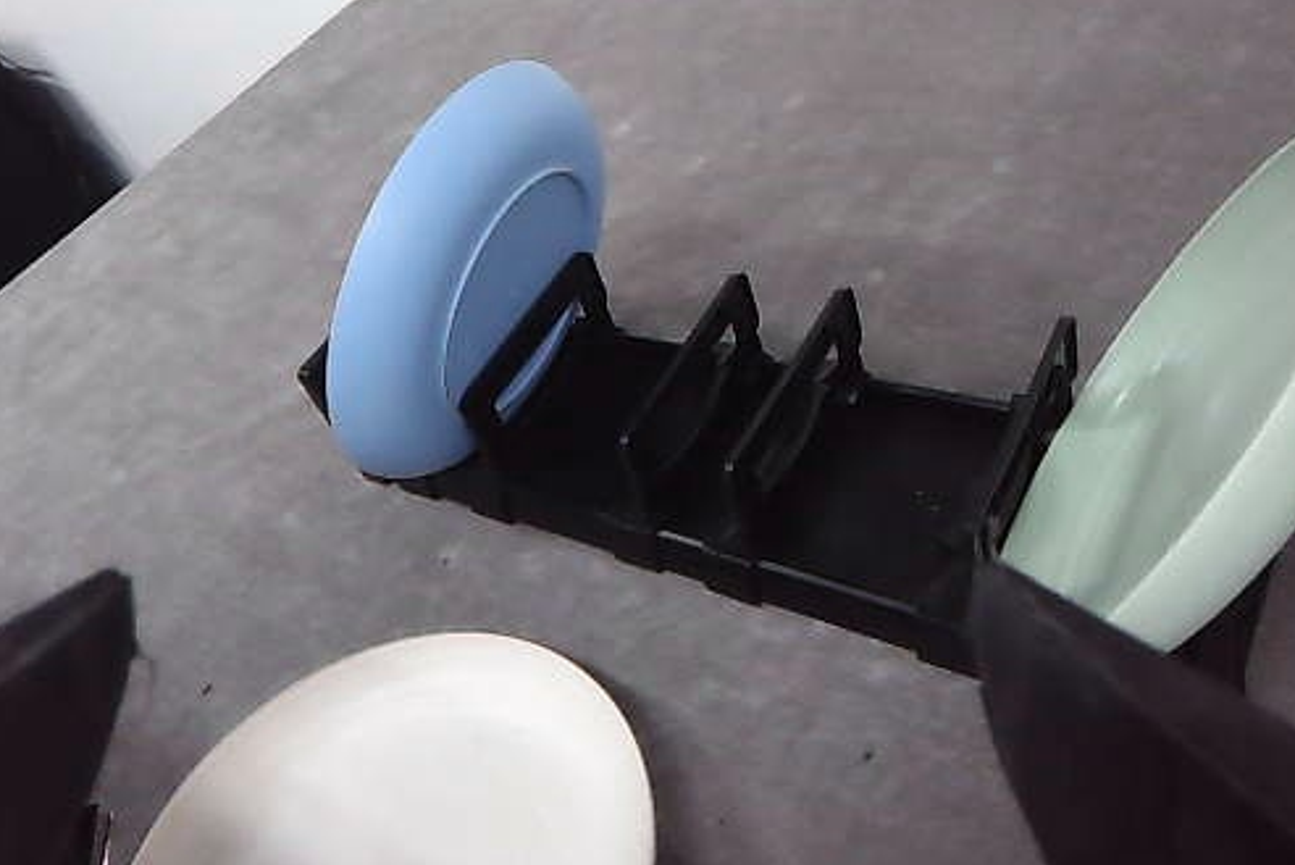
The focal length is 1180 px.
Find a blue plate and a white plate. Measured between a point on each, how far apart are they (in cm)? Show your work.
Blue plate: at (453, 258), depth ≈ 46.8 cm
White plate: at (387, 808), depth ≈ 46.7 cm
Offset in the image plane ≈ 21.7 cm
Depth offset = 46.8 - 46.7 = 0.1 cm
Straight-line distance = sqrt(offset in the image plane^2 + depth offset^2) = sqrt(21.7^2 + 0.1^2) = 21.7 cm
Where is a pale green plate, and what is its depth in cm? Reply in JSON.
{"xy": [1225, 393], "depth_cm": 41.0}
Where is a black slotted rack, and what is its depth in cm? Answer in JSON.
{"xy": [744, 479], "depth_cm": 45.0}
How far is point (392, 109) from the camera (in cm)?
92.8
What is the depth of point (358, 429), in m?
0.491
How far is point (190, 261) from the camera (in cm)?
85.7
